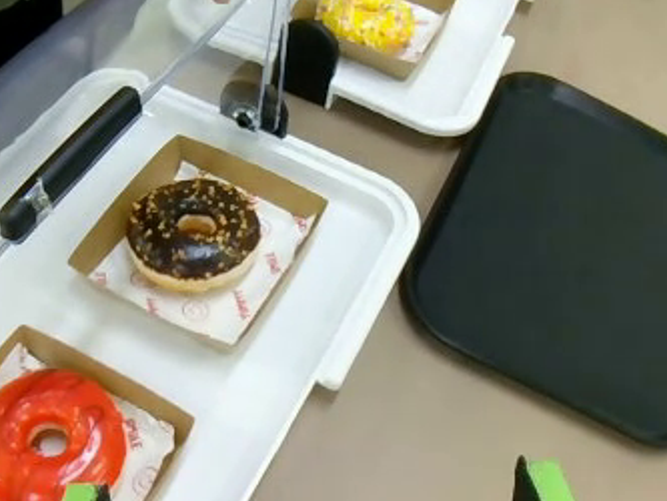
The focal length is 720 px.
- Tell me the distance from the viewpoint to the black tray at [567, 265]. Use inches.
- Seen from the camera, the black tray at [567, 265] lies at a depth of 21.8 inches.
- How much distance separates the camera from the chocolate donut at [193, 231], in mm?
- In camera coordinates, the chocolate donut at [193, 231] has a depth of 502 millimetres.
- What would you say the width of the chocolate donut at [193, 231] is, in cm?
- The physical width of the chocolate donut at [193, 231] comes out to 9.2 centimetres.
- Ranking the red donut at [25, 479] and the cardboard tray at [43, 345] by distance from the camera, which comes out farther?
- Of the red donut at [25, 479] and the cardboard tray at [43, 345], the more distant from the viewpoint is the cardboard tray.
